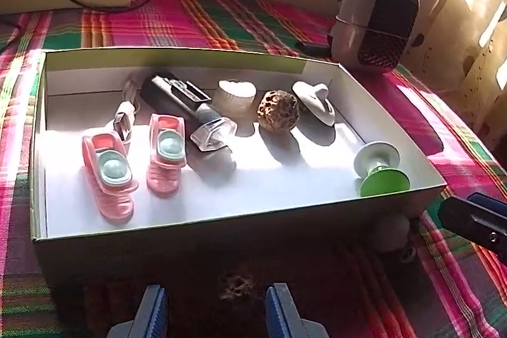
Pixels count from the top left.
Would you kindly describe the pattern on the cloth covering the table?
The cloth has a colorful plaid pattern with pink, red, green and other stripes crossing each other.

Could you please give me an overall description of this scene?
A shallow open box with a white interior sits on a brightly colored cloth in strong sunlight. It holds an assortment of small items, including two pink-and-mint objects, a black object with a clear end, a brown textured ball and a green-and-white spool-like piece. Blue-tipped gripper jaws are visible at the bottom of the picture.

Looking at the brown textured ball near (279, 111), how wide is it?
2.8 cm

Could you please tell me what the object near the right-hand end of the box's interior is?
A green-and-white spool-shaped object

